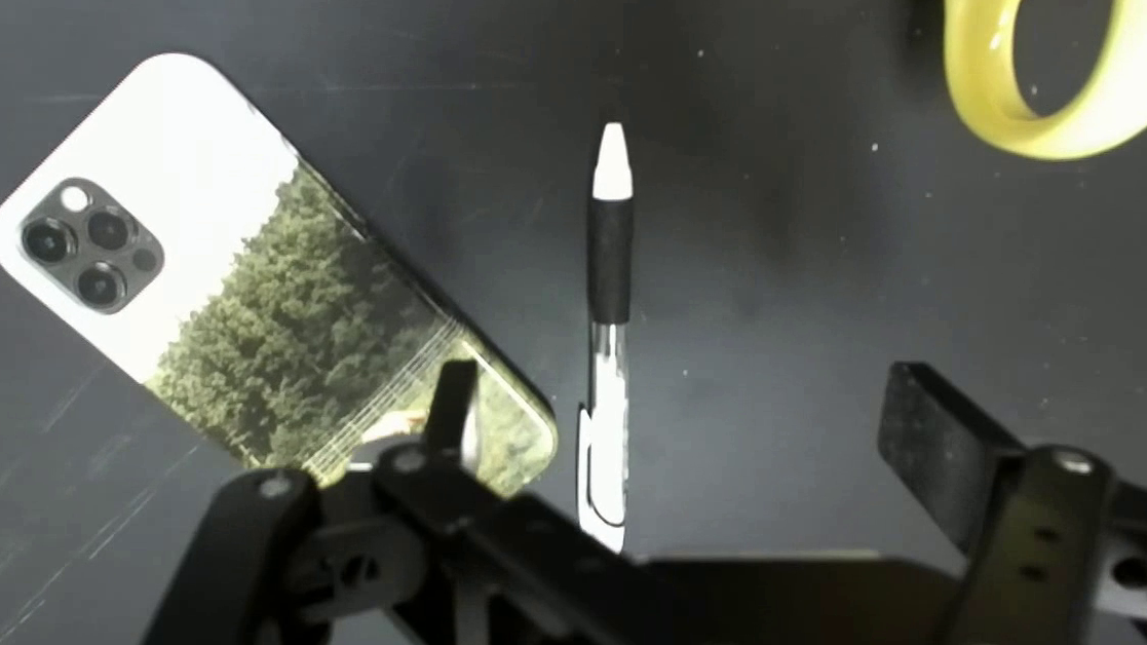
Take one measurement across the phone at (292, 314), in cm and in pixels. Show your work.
True span ~ 7.4 cm
Endpoints: (186, 421), (373, 234)
Apparent span = sqrt((373 - 186)**2 + (421 - 234)**2) = 264 px
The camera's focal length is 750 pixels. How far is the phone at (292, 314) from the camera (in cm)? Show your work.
Depth = focal length * true span / apparent span = 750 * 7.4 / 264 = 21.0 cm
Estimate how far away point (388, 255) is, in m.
0.201
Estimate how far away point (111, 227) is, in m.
0.190
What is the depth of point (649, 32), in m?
0.193
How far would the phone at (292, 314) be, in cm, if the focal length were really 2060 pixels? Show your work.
Depth = focal length * true span / apparent span = 2060 * 7.4 / 264 = 57.7 cm
